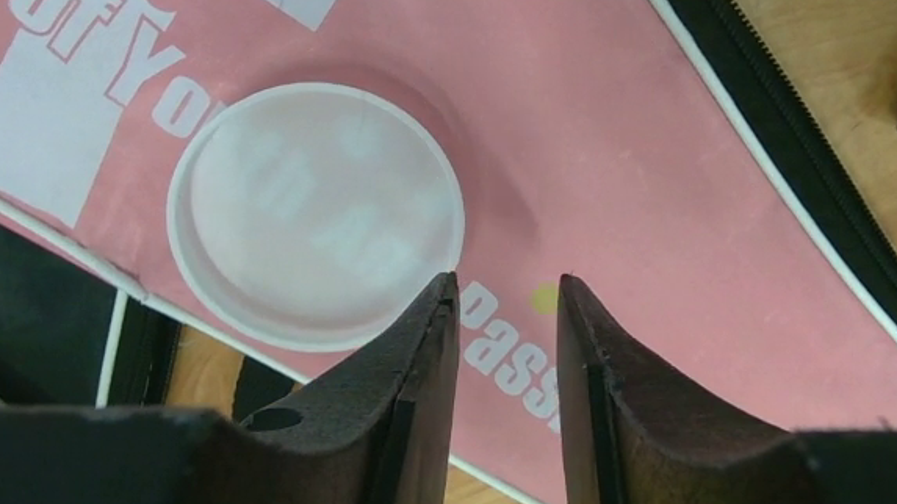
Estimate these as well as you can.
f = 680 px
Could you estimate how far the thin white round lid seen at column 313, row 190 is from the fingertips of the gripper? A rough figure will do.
2 in

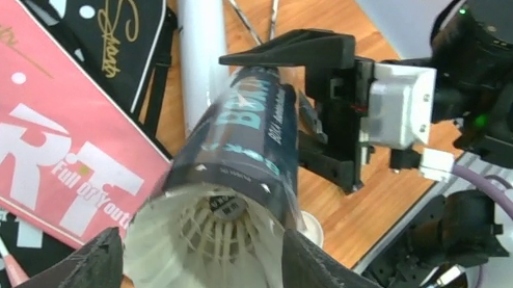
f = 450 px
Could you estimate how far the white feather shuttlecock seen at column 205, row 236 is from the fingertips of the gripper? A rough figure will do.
2 in

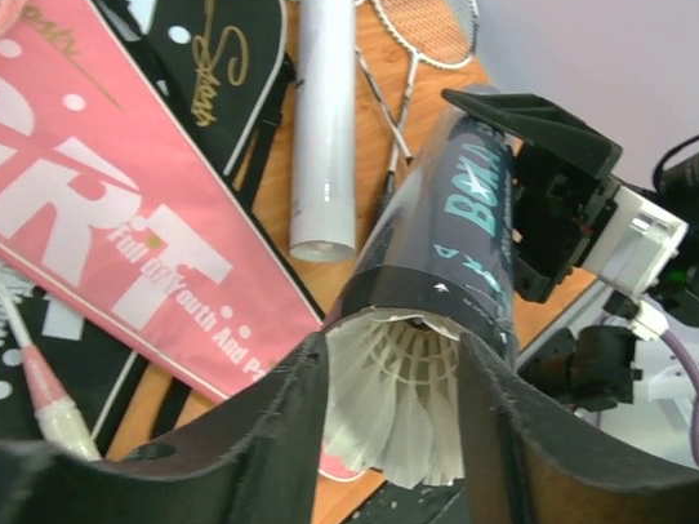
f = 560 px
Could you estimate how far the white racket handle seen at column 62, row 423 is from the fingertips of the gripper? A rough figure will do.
14 in

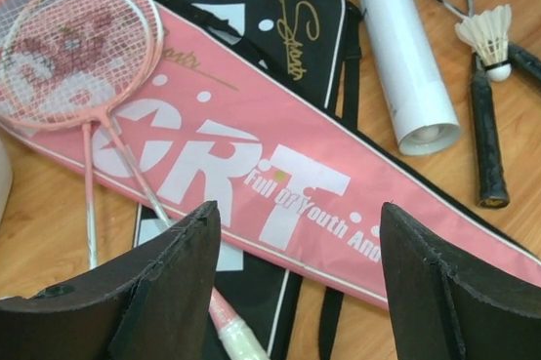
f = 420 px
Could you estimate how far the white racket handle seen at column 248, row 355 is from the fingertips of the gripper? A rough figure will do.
9 in

